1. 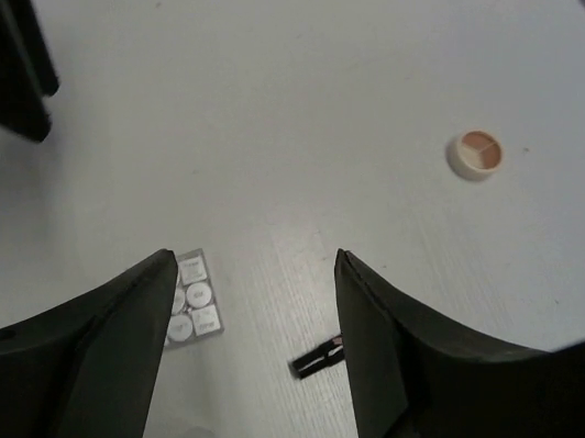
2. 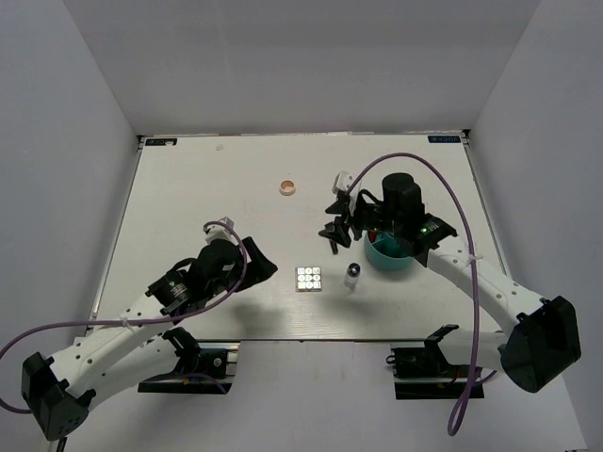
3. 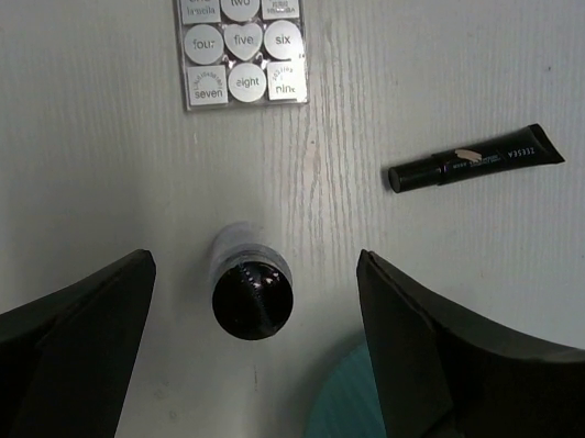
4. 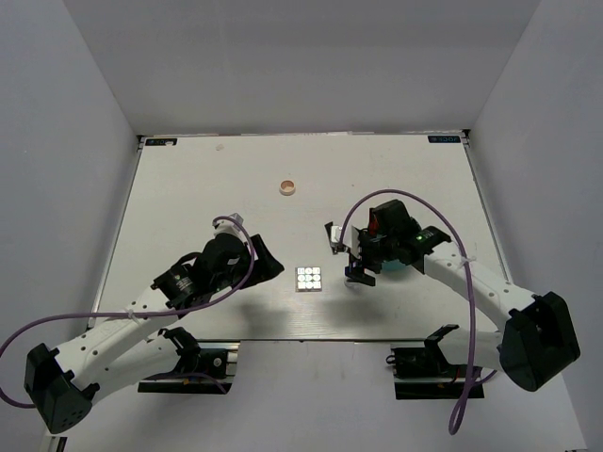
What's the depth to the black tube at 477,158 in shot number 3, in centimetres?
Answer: Along the camera's viewing axis, the black tube at 477,158 in shot number 3 is 23.8 cm out.
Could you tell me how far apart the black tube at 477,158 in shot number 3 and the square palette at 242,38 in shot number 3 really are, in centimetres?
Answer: The distance from the black tube at 477,158 in shot number 3 to the square palette at 242,38 in shot number 3 is 14.1 cm.
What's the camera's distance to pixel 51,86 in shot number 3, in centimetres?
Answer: The camera sees pixel 51,86 in shot number 3 at a depth of 21.5 cm.
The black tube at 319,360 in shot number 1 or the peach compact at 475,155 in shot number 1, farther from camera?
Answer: Between the black tube at 319,360 in shot number 1 and the peach compact at 475,155 in shot number 1, the one lying at greater depth is the peach compact.
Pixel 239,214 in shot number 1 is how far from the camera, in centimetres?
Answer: Seen from the camera, pixel 239,214 in shot number 1 lies at a depth of 37.8 cm.
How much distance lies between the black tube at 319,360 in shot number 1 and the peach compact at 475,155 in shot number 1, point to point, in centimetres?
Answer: The direct distance between the black tube at 319,360 in shot number 1 and the peach compact at 475,155 in shot number 1 works out to 24.5 cm.
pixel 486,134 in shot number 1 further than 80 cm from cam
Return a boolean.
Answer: false
